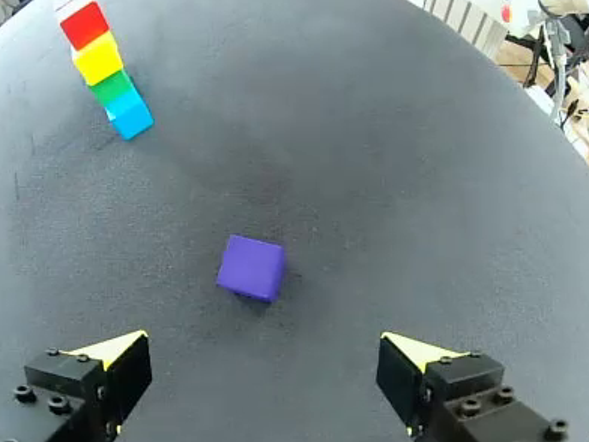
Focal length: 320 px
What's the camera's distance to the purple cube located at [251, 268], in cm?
That's 17.3cm.
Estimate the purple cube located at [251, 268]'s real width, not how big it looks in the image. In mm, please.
About 35mm across.
